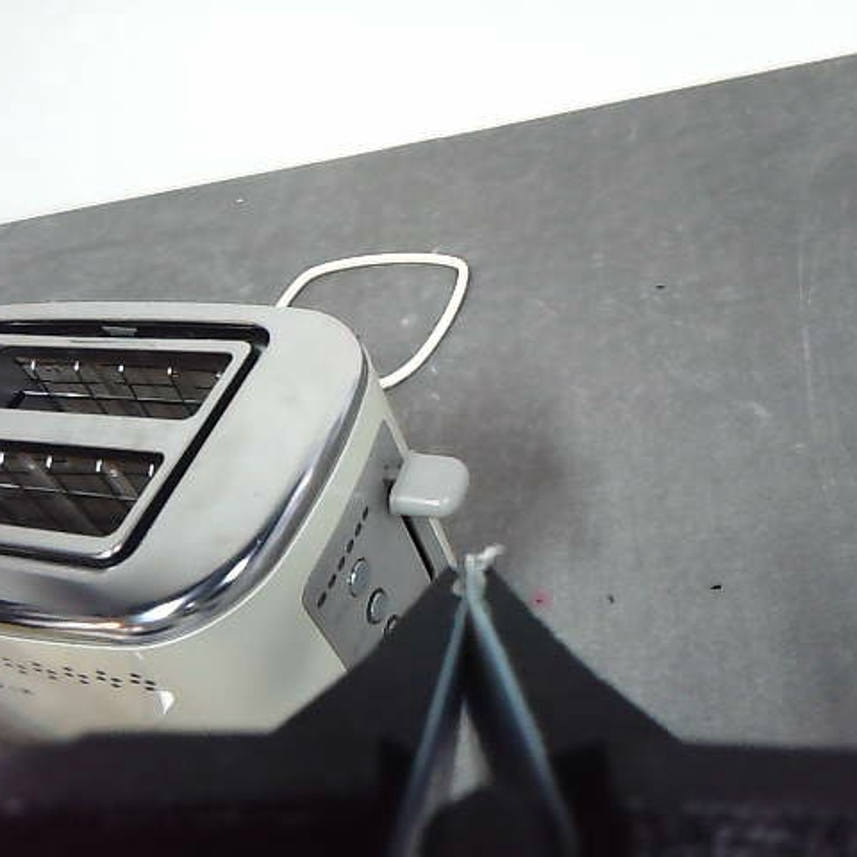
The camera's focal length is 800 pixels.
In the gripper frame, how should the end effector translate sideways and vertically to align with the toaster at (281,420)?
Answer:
left 7.1 centimetres, down 2.9 centimetres
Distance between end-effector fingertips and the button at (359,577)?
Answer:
17.5 centimetres
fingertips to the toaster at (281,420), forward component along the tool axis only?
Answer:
15.1 centimetres
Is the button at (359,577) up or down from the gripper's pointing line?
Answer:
down
